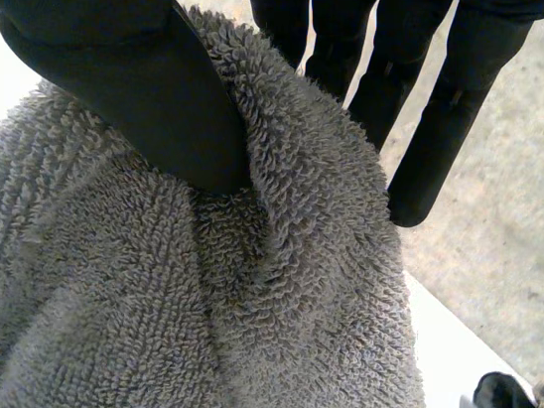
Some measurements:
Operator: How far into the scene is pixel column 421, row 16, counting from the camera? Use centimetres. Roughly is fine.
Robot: Looks like 12 cm.
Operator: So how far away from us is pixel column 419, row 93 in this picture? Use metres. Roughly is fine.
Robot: 0.62 m.
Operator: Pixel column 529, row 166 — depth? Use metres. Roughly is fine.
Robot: The camera is 0.55 m from pixel column 529, row 166.
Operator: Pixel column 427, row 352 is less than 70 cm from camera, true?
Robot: yes
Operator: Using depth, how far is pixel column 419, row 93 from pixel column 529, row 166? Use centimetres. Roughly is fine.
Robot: I get 20 cm.
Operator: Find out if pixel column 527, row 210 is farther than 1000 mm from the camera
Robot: no
